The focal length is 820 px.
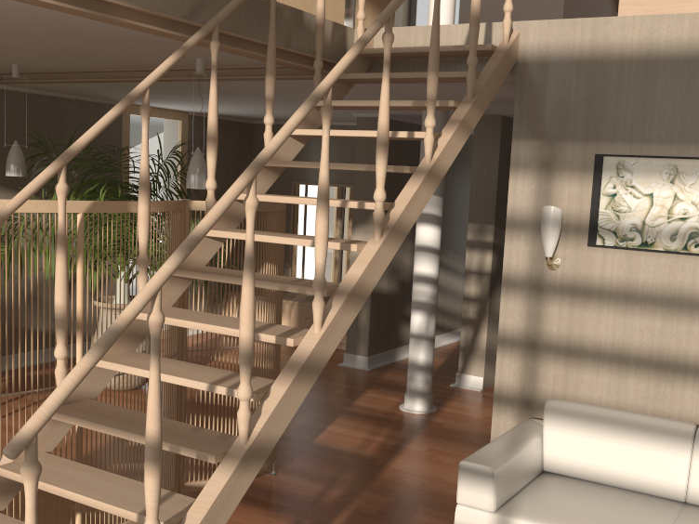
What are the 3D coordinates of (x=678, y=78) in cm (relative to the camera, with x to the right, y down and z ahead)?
(165, -92, 408)

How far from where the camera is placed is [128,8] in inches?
143

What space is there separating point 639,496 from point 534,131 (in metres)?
1.99

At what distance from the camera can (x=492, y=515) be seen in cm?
356

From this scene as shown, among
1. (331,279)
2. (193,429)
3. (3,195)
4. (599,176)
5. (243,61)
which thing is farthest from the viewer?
(331,279)

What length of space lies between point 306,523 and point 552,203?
7.09ft

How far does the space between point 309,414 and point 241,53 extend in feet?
9.78

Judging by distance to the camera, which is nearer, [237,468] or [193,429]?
[237,468]

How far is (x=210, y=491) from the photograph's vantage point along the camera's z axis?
2.73m

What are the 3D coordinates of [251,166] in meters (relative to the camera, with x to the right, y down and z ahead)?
(-0.32, -0.31, 2.74)

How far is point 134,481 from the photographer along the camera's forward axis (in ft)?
9.78

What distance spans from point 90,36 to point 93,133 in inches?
58.1

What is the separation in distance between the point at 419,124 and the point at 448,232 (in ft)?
4.60

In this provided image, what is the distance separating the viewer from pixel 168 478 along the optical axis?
4219 millimetres

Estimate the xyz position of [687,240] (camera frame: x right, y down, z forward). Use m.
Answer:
(1.71, -0.11, 4.08)

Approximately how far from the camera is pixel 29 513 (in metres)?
2.12

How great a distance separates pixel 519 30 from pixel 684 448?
2.36m

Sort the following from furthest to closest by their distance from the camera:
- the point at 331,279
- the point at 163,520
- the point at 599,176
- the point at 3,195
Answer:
the point at 331,279, the point at 3,195, the point at 599,176, the point at 163,520

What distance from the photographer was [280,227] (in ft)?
15.5

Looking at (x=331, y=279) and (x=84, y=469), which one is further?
(x=331, y=279)

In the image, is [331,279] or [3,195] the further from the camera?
[331,279]

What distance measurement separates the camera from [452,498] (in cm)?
469

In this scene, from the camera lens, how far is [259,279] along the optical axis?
3.49 m
